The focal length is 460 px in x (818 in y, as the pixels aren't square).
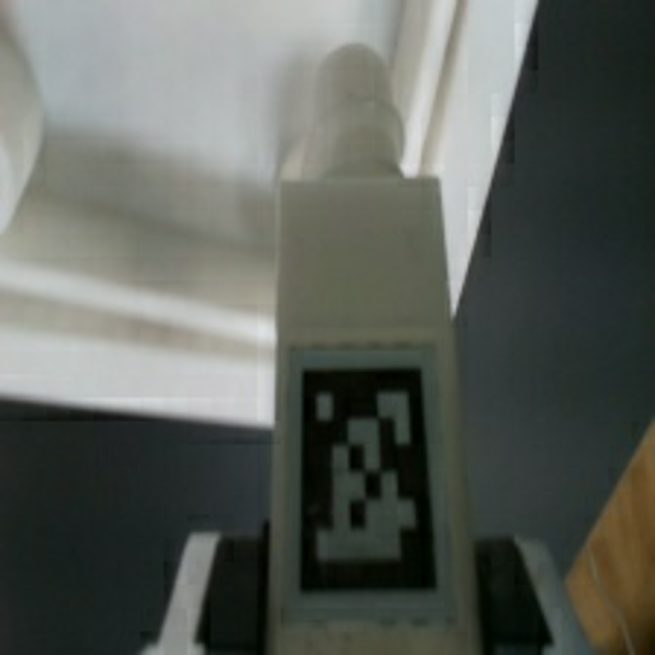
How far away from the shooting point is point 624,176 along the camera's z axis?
0.191 metres

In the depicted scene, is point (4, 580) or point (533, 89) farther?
point (4, 580)

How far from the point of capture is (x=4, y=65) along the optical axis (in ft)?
0.486

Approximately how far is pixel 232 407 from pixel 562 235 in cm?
14.5

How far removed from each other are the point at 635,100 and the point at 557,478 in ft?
0.425

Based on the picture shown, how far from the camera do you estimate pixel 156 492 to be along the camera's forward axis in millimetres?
237

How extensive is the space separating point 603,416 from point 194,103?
0.222 meters

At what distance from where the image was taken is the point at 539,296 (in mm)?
211

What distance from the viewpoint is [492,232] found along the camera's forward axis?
0.196m

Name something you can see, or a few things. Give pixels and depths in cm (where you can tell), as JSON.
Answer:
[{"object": "held leg", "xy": [364, 323]}, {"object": "tray", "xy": [147, 279], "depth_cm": 16.5}]

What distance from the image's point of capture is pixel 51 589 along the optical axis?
262 mm

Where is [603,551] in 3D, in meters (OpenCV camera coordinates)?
(0.925, 0.439, 1.578)

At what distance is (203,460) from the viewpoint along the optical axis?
23.1 cm

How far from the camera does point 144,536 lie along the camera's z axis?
0.250 m

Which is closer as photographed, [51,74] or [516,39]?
[516,39]

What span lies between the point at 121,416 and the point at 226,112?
0.338 ft

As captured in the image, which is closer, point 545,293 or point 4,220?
point 4,220

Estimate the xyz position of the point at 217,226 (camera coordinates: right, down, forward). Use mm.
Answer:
(-45, -21, 181)
